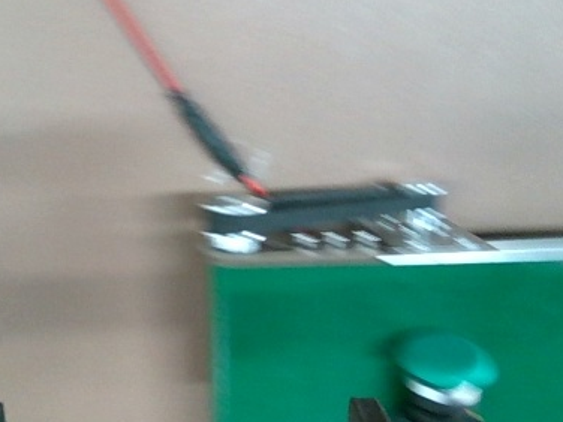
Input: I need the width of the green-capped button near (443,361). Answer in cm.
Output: My estimate is 2.5 cm.
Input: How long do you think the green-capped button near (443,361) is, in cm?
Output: 4.8 cm or so.
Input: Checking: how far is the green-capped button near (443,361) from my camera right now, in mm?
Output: About 275 mm from the camera.
